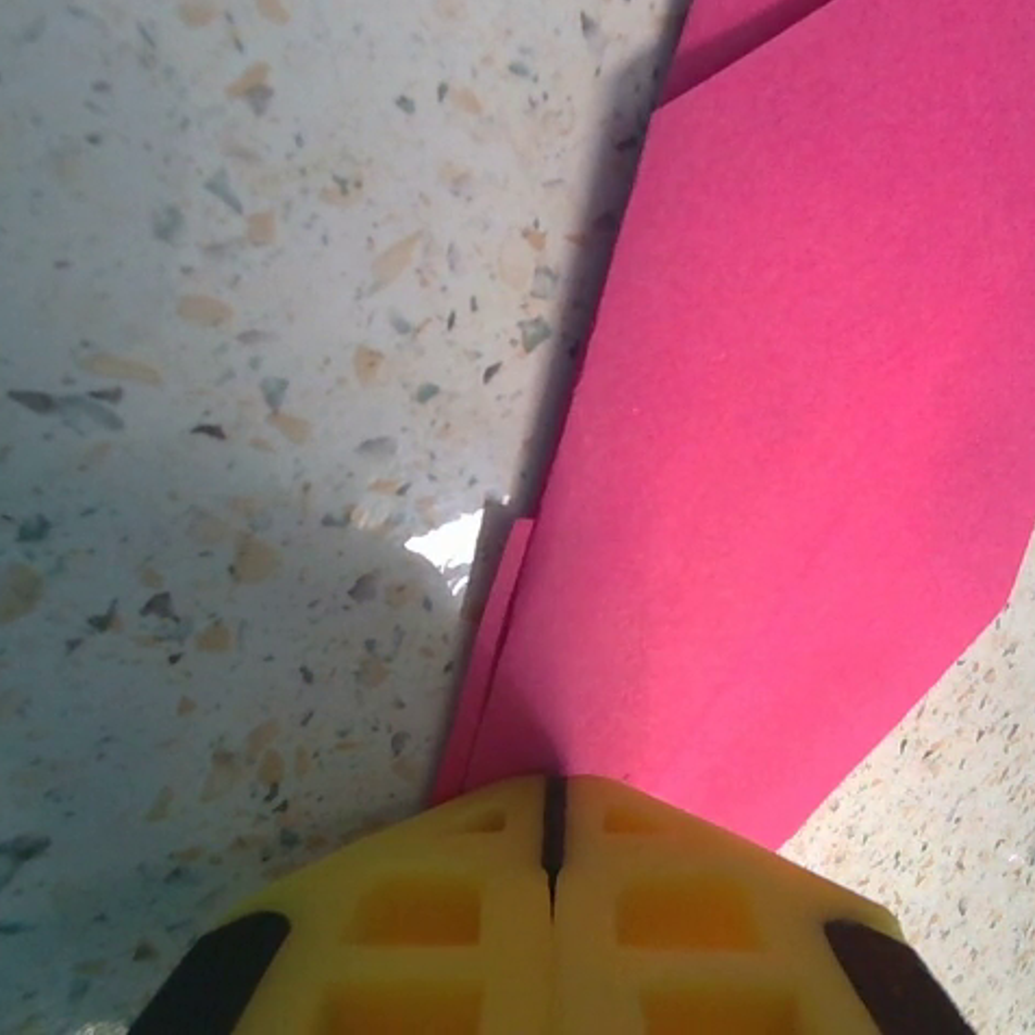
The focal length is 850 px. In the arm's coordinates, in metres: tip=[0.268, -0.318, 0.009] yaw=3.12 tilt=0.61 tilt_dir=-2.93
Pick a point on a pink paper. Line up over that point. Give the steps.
Pink paper: pixel (846, 405)
Where the gripper would land: (544, 814)
Gap right in the image ≈ 0.040 m
Gap up in the image ≈ 0.043 m
Image right, in the arm's axes = (cos(yaw), sin(yaw)) = (cos(3.12), sin(3.12)) = (-1.000, 0.022)
Image up, in the arm's axes = (-sin(yaw), cos(yaw)) = (-0.022, -1.000)
Move = gap right × image right + gap up × image up = 0.040 × (-1.000, 0.022) + 0.043 × (-0.022, -1.000) = (-0.041, -0.042) m
New position = tip + move = (0.268, -0.318) + (-0.041, -0.042) = (0.227, -0.360) m
Distance to move = √((-0.041)² + (-0.042)²) = 0.059 m
Lined up to begin with (within 0.02 m)? 0.059 ≥ 0.02, so no
